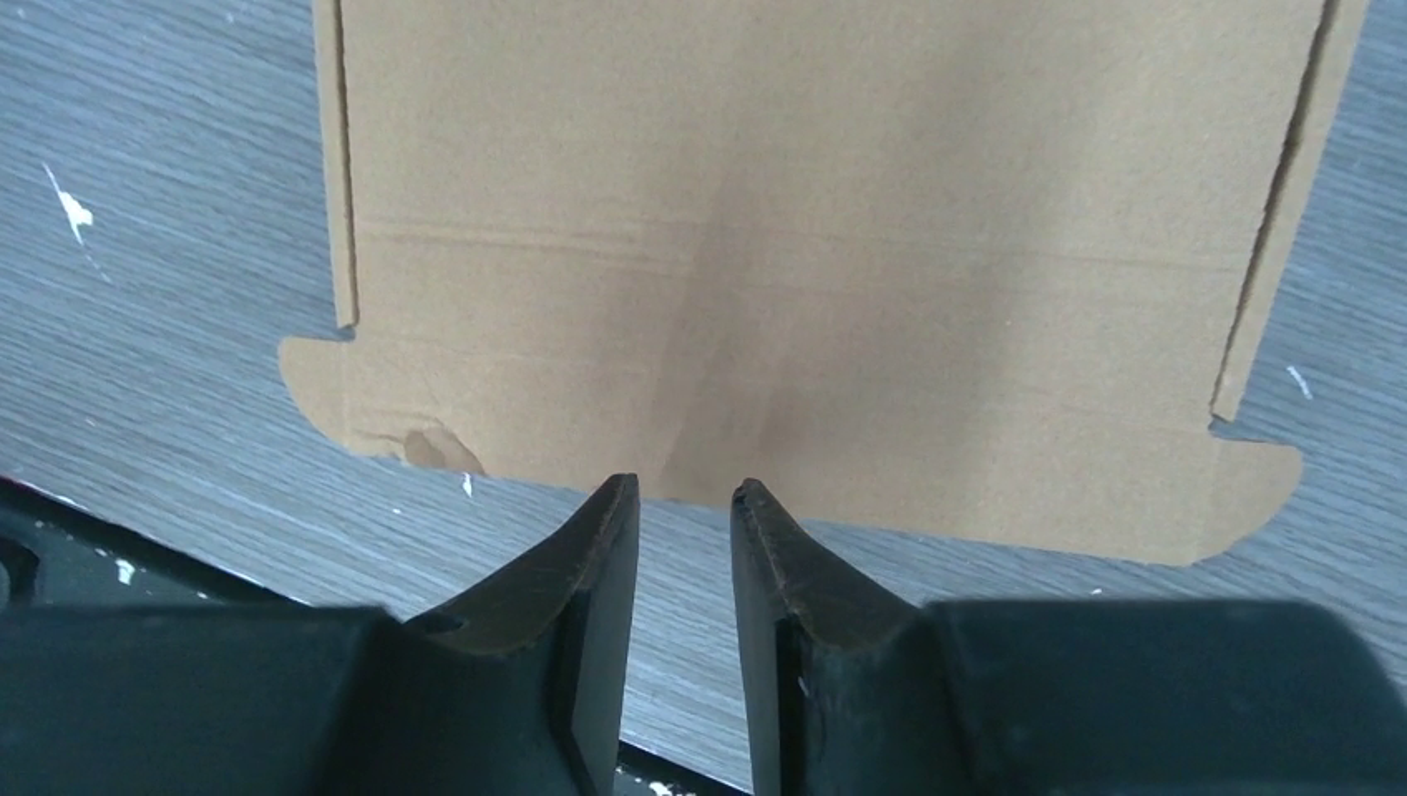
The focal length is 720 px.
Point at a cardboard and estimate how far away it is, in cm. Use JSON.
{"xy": [842, 249], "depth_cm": 14.8}
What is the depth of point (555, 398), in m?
0.17
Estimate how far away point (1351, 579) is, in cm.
18.1
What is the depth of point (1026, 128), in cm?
13.7
